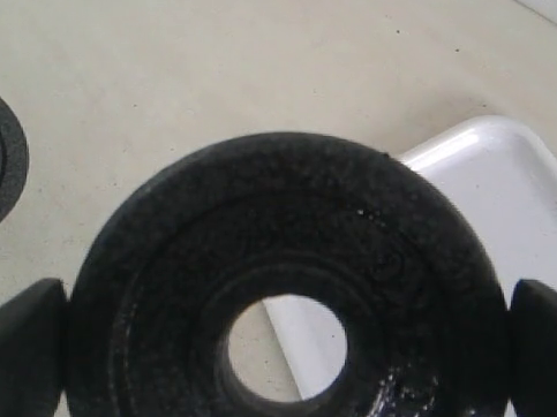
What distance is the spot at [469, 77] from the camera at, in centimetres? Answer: 38.8 cm
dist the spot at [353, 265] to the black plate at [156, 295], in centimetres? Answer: 3.4 cm
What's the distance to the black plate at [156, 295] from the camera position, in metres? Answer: 0.099 m
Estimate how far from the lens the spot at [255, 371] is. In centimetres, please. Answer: 8.3 cm
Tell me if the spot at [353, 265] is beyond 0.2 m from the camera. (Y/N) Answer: N
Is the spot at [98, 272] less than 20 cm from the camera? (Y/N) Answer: Y
